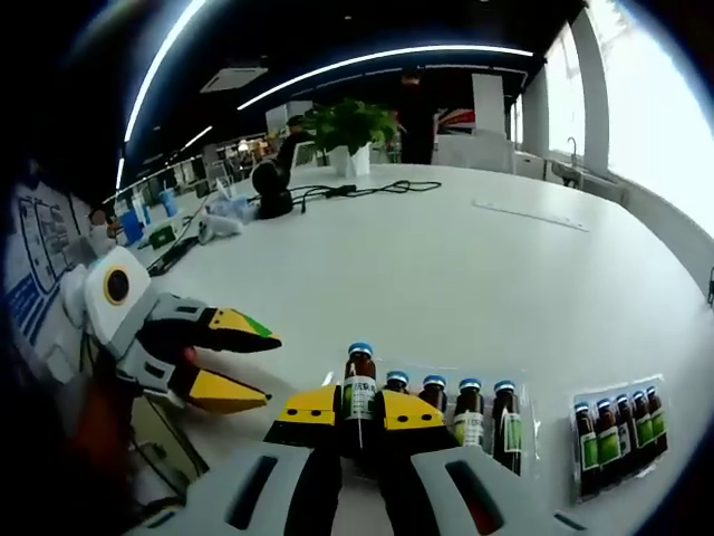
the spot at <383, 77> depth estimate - 412.8 centimeters
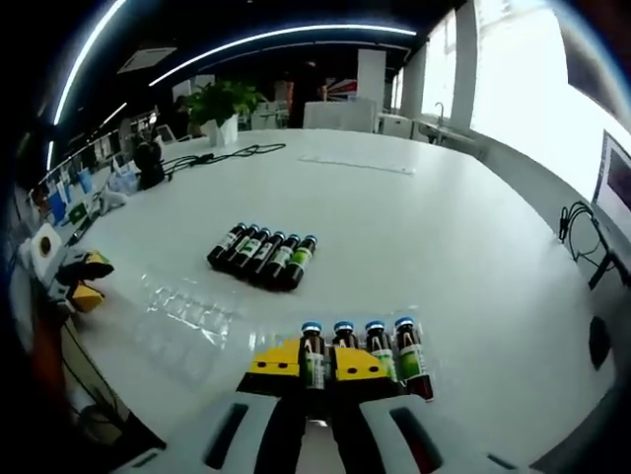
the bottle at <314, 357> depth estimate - 10.5 centimeters
